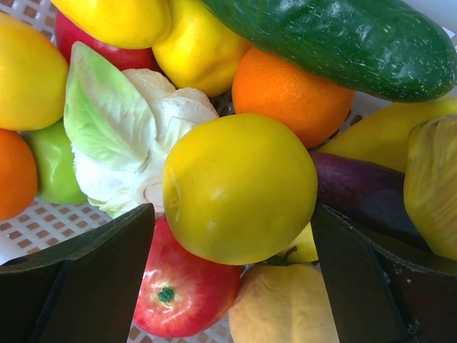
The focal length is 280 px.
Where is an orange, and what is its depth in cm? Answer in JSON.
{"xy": [289, 96], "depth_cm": 14.9}
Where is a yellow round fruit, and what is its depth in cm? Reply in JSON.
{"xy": [239, 187], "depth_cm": 11.4}
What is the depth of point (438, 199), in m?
0.079
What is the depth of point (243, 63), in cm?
16.9
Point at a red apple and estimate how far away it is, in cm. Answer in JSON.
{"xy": [186, 286], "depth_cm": 15.3}
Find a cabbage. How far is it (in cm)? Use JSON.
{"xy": [122, 128], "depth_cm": 15.1}
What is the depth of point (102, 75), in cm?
15.3
